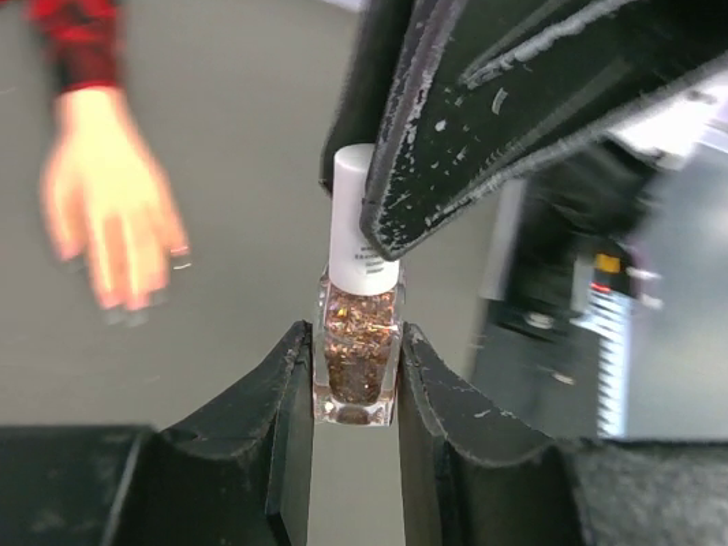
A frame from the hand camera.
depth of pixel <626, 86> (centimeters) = 10.7
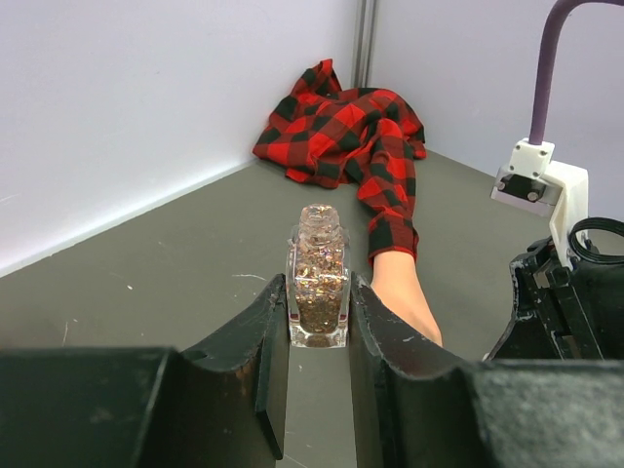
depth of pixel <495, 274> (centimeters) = 46.6
